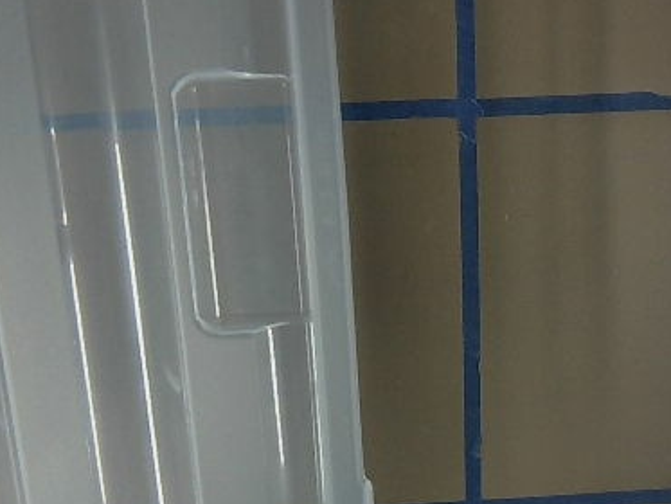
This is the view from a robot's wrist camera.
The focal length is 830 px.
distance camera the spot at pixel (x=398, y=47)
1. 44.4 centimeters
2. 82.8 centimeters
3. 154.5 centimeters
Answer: 1
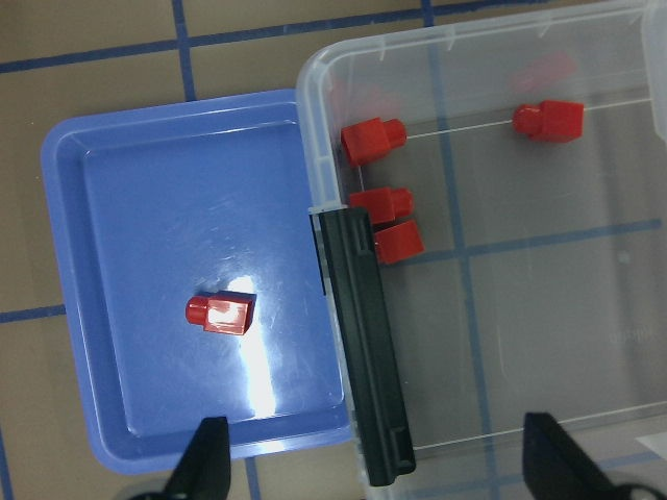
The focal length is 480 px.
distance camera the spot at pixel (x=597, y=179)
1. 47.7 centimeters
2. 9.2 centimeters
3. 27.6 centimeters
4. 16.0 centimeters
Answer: 1
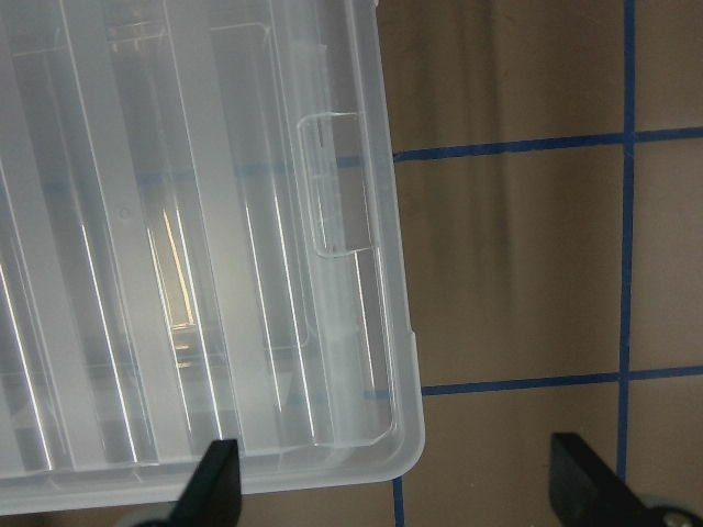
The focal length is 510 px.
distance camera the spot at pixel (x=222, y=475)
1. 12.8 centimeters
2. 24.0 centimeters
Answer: 1
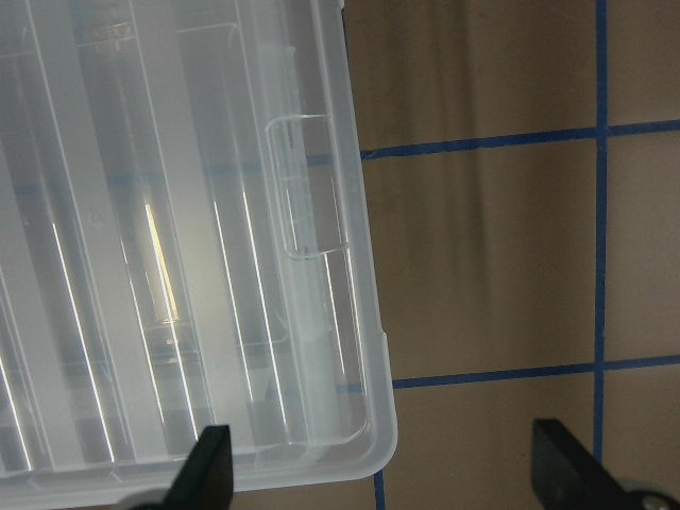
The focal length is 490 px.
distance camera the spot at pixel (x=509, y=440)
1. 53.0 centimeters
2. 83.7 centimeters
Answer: 1
